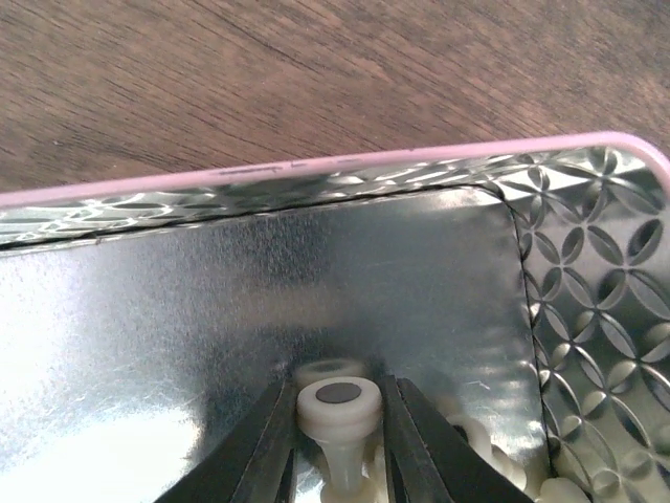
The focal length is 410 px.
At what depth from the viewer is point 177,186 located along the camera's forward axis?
2.09 inches

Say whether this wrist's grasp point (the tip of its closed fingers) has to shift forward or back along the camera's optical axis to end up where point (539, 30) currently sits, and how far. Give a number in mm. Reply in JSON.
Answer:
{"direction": "forward", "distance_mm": 19}

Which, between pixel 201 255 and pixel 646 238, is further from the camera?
pixel 201 255

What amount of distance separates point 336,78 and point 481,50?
0.136 feet

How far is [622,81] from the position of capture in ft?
0.386

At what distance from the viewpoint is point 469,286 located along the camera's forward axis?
0.349 ft

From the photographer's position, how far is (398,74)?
0.353 feet

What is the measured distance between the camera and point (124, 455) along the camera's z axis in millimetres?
93

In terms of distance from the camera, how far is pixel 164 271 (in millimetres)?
95

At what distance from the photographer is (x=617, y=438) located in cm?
8.3

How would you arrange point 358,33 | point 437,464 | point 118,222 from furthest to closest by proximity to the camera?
point 358,33 > point 118,222 > point 437,464

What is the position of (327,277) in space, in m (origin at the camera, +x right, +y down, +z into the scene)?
(-0.003, 0.005, 0.101)

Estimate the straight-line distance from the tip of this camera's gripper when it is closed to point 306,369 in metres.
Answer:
0.012

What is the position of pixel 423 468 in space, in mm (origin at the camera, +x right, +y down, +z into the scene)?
(13, 33, 63)

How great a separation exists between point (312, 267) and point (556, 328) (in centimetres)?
6.1

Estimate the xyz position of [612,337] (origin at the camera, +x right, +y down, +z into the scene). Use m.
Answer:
(0.055, 0.016, 0.081)

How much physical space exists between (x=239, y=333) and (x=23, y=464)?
0.178 ft

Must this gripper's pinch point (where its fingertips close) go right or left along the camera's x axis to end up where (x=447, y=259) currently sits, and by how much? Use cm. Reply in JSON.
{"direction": "right", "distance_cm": 2.7}

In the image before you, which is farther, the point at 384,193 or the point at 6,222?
the point at 384,193

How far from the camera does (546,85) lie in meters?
0.114

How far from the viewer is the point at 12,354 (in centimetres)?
9.0

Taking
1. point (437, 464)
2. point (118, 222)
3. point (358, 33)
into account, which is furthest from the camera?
point (358, 33)

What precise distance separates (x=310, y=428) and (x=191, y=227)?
5.2cm

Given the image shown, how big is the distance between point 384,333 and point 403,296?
0.011 m

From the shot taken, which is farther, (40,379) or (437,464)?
(40,379)

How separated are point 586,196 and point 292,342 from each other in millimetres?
71

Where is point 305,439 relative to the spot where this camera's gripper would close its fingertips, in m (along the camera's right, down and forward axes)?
(-0.009, 0.008, 0.001)
